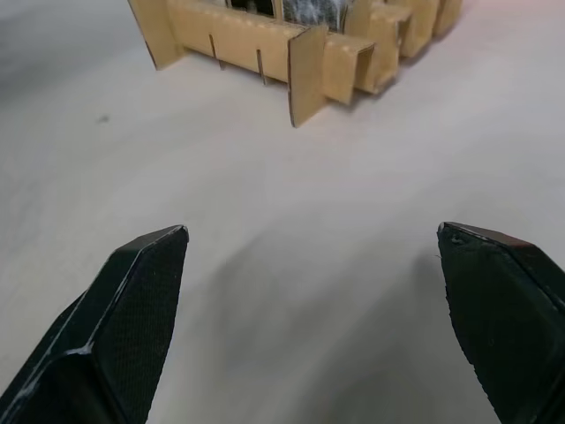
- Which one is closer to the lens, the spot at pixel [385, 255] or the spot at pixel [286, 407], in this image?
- The spot at pixel [286, 407].
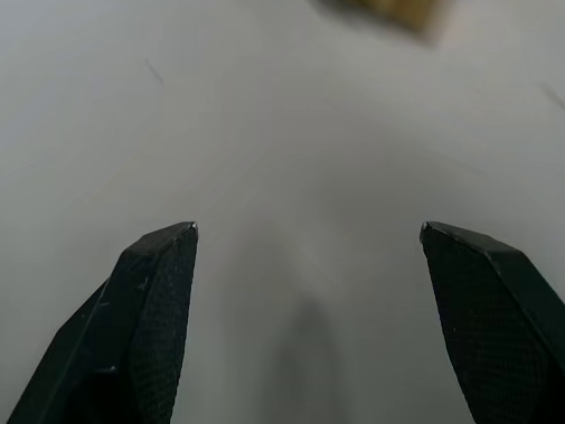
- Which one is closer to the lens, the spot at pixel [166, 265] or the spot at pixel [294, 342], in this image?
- The spot at pixel [166, 265].
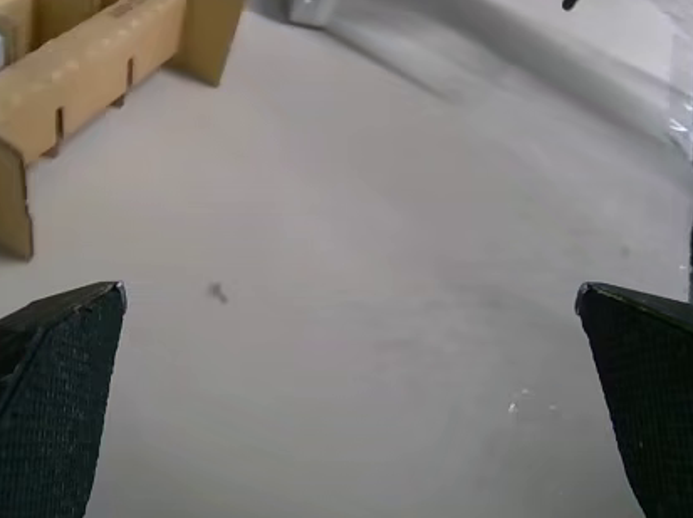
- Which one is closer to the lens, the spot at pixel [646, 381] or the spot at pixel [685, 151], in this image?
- The spot at pixel [646, 381].
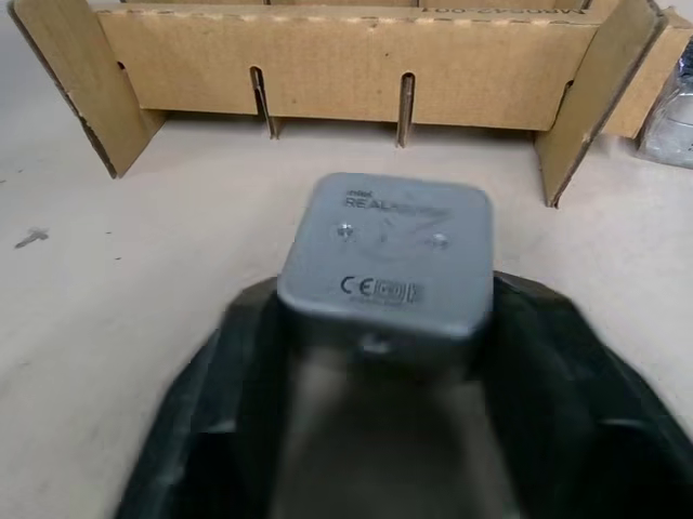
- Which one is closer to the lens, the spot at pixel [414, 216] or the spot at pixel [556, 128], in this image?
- The spot at pixel [414, 216].
